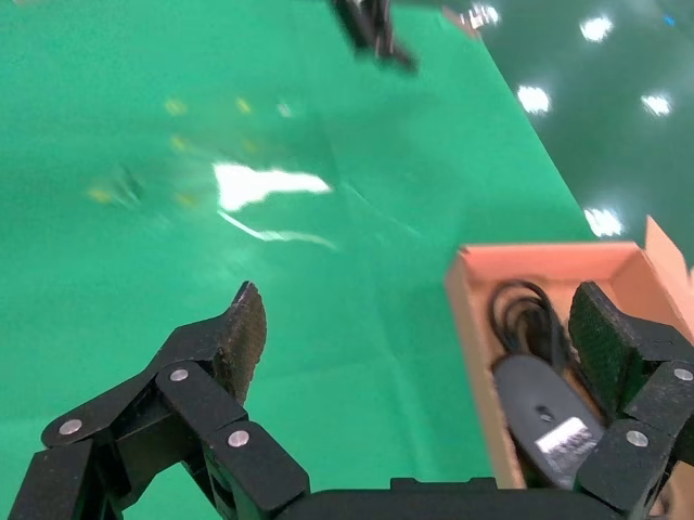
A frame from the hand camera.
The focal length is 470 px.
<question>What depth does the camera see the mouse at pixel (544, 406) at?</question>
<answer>31.7 cm</answer>
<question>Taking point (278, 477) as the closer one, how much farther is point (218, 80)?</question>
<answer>42.7 cm</answer>
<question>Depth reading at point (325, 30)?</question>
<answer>58.5 cm</answer>
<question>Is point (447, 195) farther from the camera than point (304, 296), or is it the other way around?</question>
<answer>Point (447, 195)</answer>
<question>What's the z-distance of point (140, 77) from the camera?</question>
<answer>48.9 cm</answer>
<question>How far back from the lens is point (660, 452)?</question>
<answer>7.3 cm</answer>
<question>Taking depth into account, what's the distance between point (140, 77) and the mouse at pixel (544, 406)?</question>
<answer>47.8 cm</answer>
